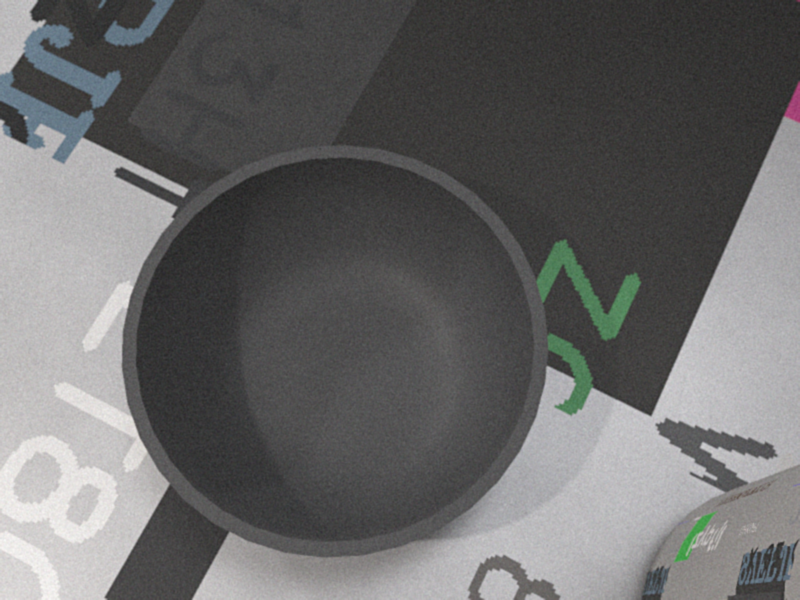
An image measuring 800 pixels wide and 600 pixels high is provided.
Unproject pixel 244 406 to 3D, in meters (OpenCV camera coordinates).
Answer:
(-0.036, 0.025, 0.239)

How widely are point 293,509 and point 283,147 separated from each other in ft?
0.31

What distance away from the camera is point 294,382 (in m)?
0.24

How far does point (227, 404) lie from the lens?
0.777 feet

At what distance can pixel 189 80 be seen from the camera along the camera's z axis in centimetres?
26.9

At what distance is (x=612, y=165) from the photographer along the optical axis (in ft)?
0.86

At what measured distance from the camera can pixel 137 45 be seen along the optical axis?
27.2 centimetres

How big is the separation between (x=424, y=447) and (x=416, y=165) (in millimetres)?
64

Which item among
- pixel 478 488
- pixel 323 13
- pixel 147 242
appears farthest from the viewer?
pixel 323 13

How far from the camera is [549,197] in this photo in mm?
260

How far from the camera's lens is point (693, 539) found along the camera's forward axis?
204mm

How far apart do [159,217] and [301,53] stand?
5.9 centimetres

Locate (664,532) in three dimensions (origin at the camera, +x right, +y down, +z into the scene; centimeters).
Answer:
(6.1, 5.4, 23.6)

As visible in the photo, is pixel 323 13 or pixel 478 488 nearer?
pixel 478 488

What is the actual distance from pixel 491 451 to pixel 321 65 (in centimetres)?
11.6

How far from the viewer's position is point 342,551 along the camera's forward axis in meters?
0.20

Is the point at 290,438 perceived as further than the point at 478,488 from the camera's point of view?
Yes
